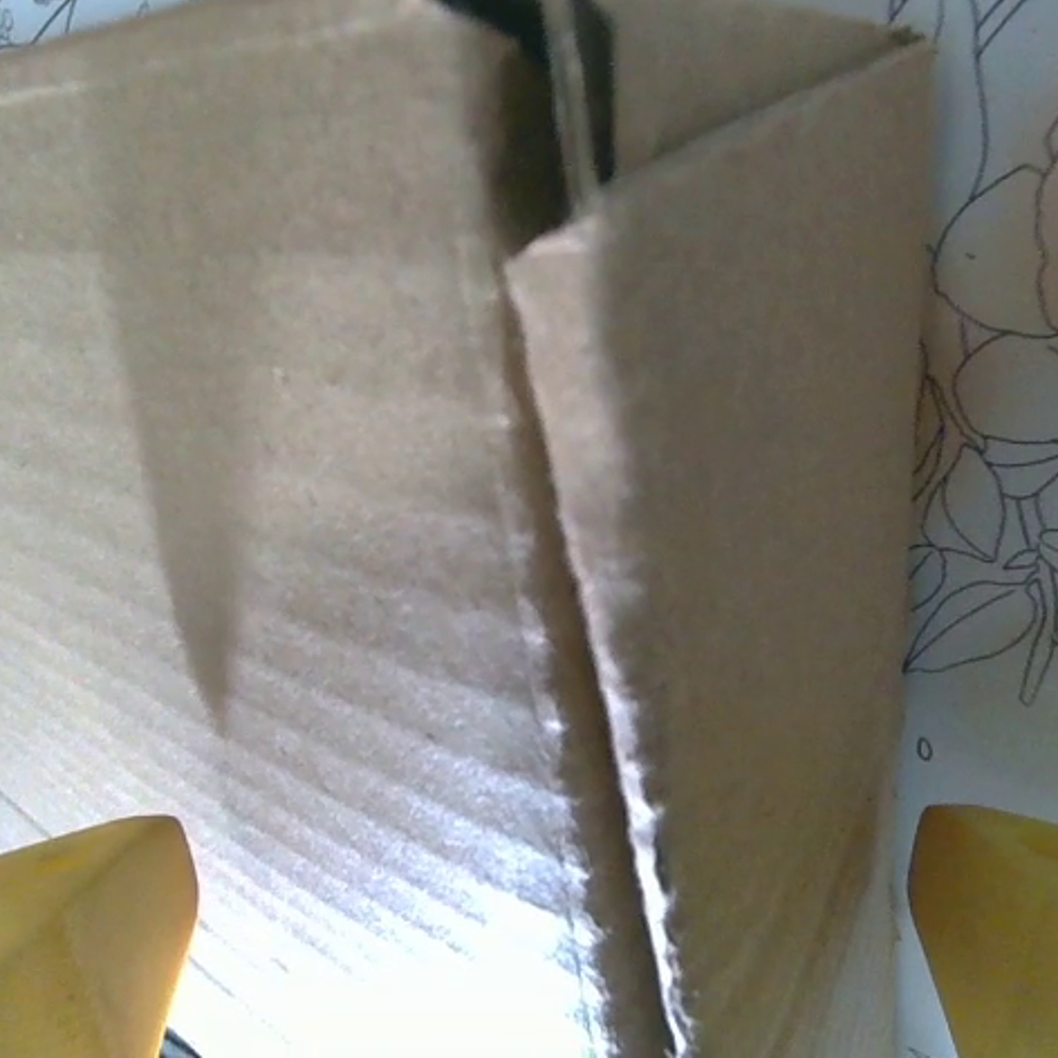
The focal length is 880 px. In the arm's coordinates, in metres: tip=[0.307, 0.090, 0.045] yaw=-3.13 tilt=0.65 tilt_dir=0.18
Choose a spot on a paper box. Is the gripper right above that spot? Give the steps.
Paper box: at (359, 469)
Where the gripper would land: (553, 852)
Error right in the image ≈ -0.002 m
Error up in the image ≈ 0.053 m
Image right, in the arm's axes = (cos(yaw), sin(yaw)) = (cos(-3.13), sin(-3.13)) = (-1.000, -0.012)
Image up, in the arm's axes = (-sin(yaw), cos(yaw)) = (0.012, -1.000)
Move = error right · image right + error up · image up = -0.002 · (-1.000, -0.012) + 0.053 · (0.012, -1.000) = (0.003, -0.053) m
Target = tip + move = (0.307, 0.090) + (0.003, -0.053) = (0.310, 0.037) m
Distance to move = √(0.003² + (-0.053)²) = 0.053 m
Lined up (within 0.02 m)? 0.053 ≥ 0.02, so no
